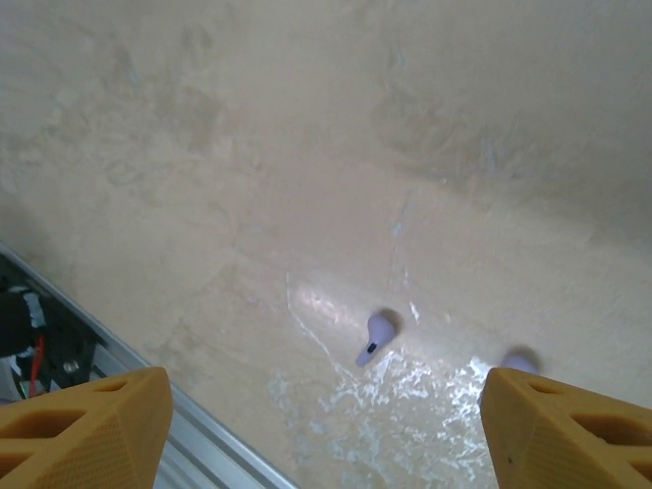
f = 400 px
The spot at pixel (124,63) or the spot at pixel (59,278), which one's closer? spot at pixel (124,63)
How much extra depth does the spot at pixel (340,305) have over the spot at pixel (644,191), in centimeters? 7.3
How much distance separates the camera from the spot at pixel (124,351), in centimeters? 34.2
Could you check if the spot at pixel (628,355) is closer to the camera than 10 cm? No
